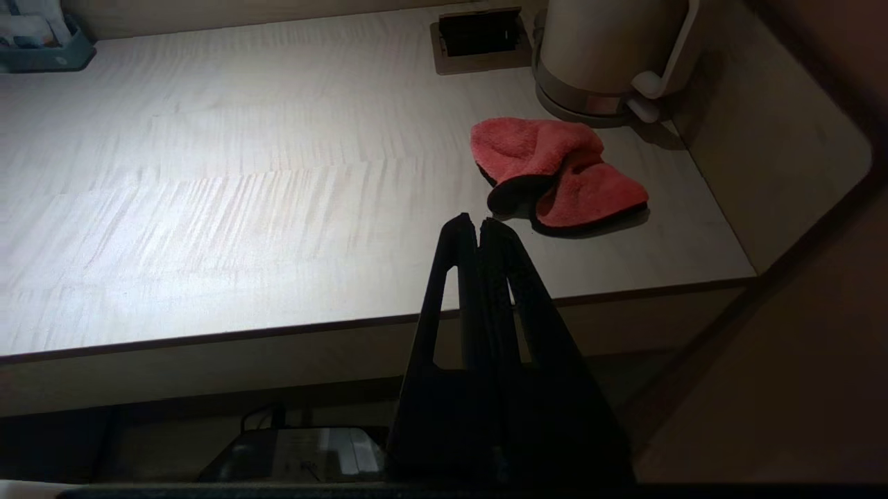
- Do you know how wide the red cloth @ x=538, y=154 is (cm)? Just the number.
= 15.8
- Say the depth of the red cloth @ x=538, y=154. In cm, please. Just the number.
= 43.2
